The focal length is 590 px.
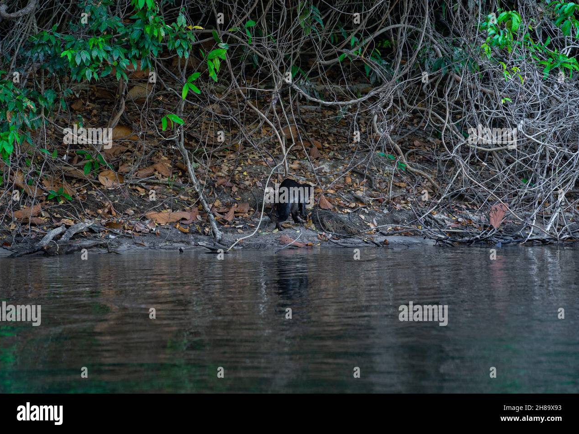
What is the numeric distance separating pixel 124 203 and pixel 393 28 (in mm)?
4786

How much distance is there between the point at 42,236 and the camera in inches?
279

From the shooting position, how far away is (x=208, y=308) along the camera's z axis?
349 cm

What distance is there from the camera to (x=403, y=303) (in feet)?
11.8

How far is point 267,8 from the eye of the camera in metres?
8.15

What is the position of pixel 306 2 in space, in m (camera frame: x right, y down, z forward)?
(0.25, -3.11, 8.53)

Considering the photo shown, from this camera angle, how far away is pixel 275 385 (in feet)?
7.04

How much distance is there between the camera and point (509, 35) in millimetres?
7181

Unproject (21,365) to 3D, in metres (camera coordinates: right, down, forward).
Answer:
(-1.10, 0.61, 2.41)

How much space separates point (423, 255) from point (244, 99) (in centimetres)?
399

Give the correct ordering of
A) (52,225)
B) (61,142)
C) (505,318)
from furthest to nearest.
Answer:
(61,142) > (52,225) > (505,318)

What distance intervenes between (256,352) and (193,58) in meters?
7.90

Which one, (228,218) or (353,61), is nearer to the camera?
(228,218)

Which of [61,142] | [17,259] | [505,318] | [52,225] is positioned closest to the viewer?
[505,318]

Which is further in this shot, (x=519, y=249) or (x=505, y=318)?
(x=519, y=249)

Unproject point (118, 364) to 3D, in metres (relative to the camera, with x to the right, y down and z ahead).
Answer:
(-0.69, 0.60, 2.39)

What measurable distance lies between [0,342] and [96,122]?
696 centimetres

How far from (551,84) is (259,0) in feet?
15.2

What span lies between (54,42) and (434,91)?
214 inches

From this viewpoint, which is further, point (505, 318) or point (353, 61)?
point (353, 61)

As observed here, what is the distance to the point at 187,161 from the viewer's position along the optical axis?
27.0 ft

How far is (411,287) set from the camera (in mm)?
4157
